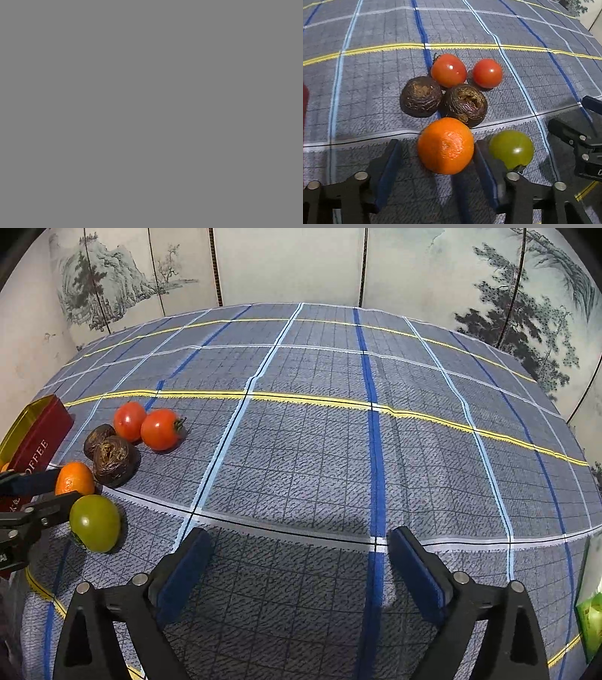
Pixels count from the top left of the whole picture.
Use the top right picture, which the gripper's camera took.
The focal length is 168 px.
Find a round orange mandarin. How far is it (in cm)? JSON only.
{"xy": [446, 146], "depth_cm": 10.1}
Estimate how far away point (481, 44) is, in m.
0.214
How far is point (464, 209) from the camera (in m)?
0.105
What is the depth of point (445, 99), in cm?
13.5
